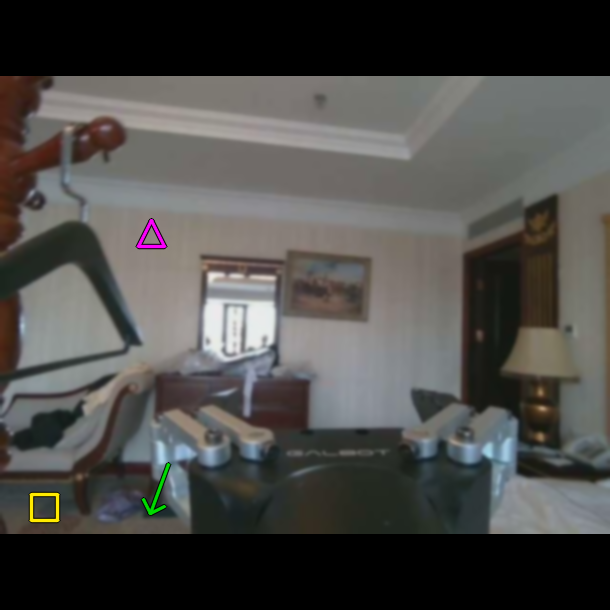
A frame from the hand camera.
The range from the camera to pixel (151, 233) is 3.36m.
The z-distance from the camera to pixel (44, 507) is 2.49m.
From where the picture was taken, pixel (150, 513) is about 2.45m away.
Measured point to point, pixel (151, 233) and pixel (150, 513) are 2.25m apart.
